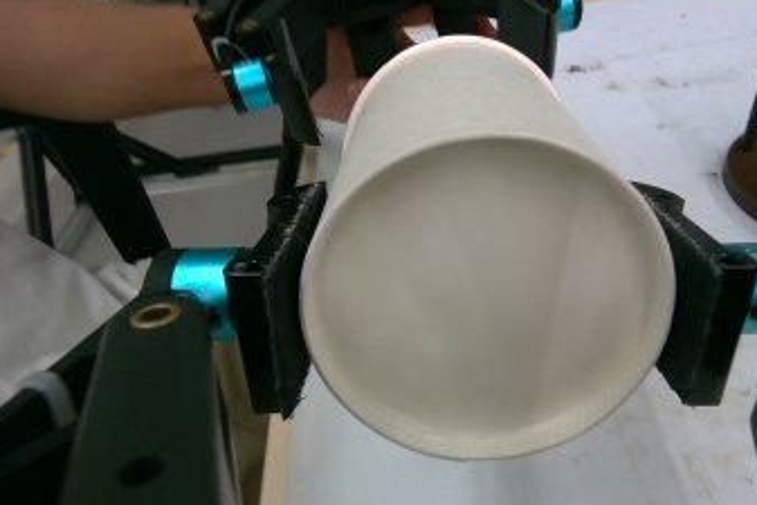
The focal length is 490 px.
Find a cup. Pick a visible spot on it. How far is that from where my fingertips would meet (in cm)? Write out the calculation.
Where the fingertips would meet: pixel (469, 272), depth ~ 11.2 cm
Cup: pixel (484, 301), depth ~ 7.9 cm
Forward = object depth - fingertip depth = 7.9 - 11.2 = -3.3 cm
Right of the fingertips ~ 0.0 cm
Down from the fingertips ~ 0.3 cm
Total distance = sqrt(forward**2 + right**2 + down**2) = sqrt((-3.3)**2 + 0.0**2 + 0.3**2) = 3.3 cm
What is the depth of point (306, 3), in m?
0.177
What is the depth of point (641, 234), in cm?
7.5
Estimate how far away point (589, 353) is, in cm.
8.3
